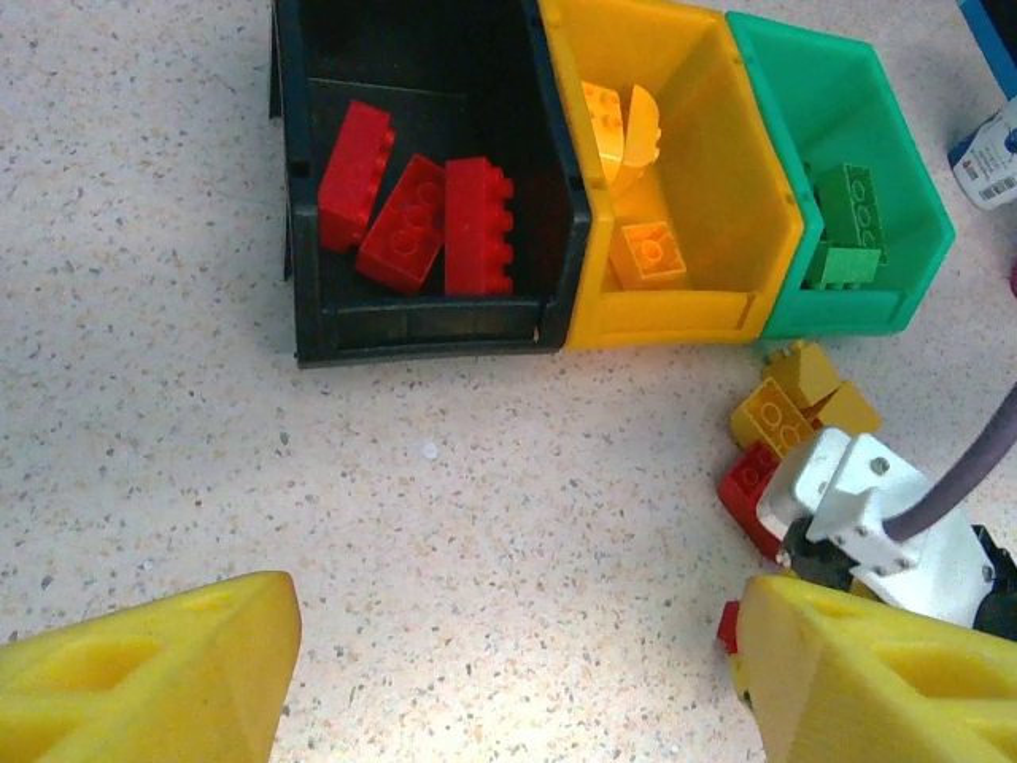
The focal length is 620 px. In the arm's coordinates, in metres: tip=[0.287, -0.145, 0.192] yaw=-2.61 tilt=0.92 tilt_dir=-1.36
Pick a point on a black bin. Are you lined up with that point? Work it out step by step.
Black bin: at (461, 72)
Spot straight below the gripper: (349, 621)
Gap right in the image: about 0.029 m
Gap up in the image: about 0.284 m
Image right, in the arm's axes = (cos(yaw), sin(yaw)) = (cos(-2.61), sin(-2.61)) = (-0.862, -0.507)
Image up, in the arm's axes = (-sin(yaw), cos(yaw)) = (0.507, -0.862)
Move = gap right * image right + gap up * image up = 0.029 * (-0.862, -0.507) + 0.284 * (0.507, -0.862) = (0.119, -0.260) m
New position = tip + move = (0.287, -0.145) + (0.119, -0.260) = (0.406, -0.405) m
Distance to move = sqrt(0.119^2 + (-0.260)^2) = 0.286 m
Lined up (within 0.02 m)? 0.286 >= 0.02, so no
